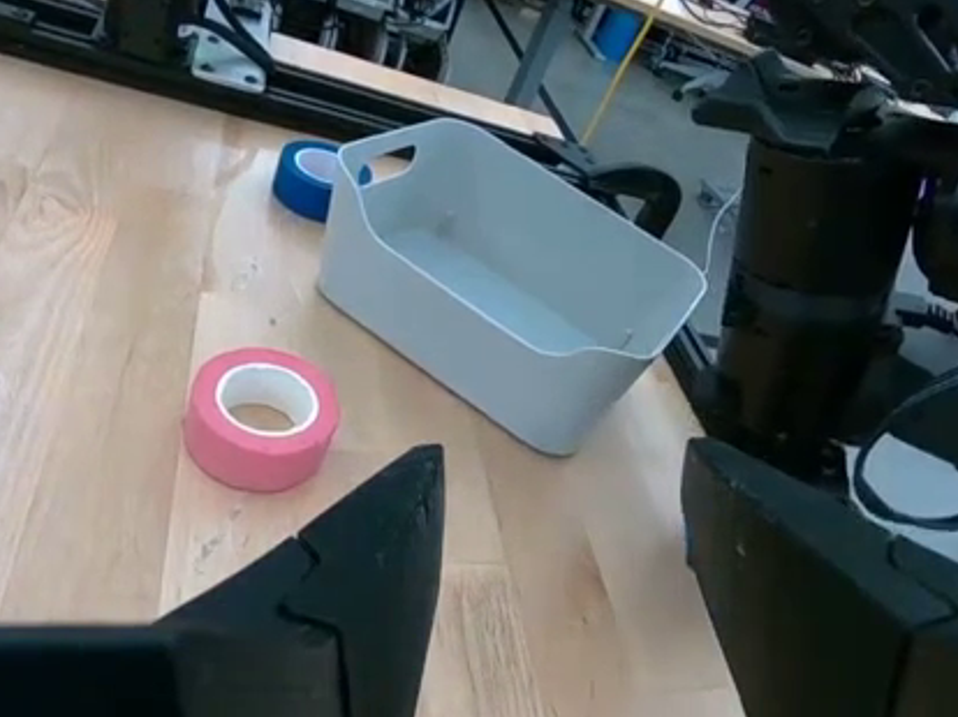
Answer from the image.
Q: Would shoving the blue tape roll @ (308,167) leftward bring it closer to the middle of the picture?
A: no
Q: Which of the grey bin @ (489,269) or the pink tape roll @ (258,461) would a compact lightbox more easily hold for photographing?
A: the pink tape roll
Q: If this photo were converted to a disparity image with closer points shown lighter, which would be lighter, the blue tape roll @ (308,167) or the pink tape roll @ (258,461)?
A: the pink tape roll
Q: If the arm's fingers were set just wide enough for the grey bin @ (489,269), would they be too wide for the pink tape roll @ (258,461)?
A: yes
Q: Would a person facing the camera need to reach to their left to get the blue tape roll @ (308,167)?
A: no
